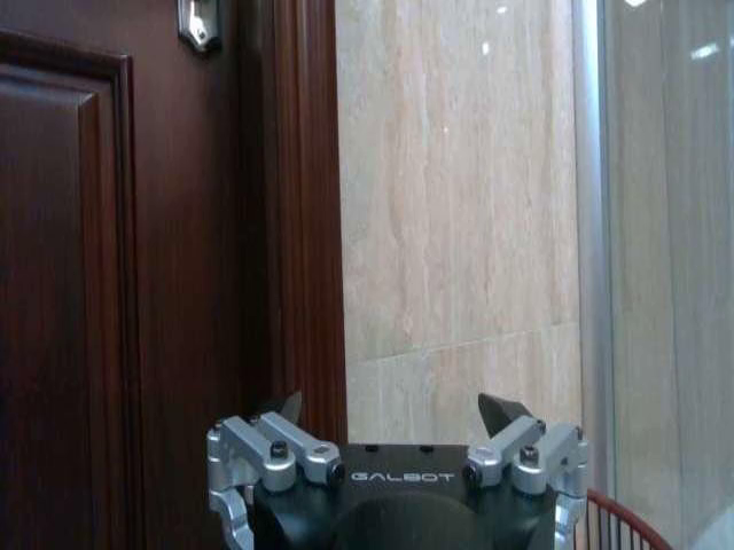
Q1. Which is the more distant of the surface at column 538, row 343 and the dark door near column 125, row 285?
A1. The surface at column 538, row 343

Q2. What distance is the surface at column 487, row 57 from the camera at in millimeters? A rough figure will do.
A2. Around 550 mm

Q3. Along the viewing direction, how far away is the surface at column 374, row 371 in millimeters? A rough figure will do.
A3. Around 446 mm

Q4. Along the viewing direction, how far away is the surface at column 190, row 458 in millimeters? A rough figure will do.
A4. Around 435 mm

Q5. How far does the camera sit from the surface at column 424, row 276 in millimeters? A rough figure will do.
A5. Around 486 mm

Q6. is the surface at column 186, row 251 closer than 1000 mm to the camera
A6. Yes

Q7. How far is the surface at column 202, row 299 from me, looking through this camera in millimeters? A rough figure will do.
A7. Around 441 mm

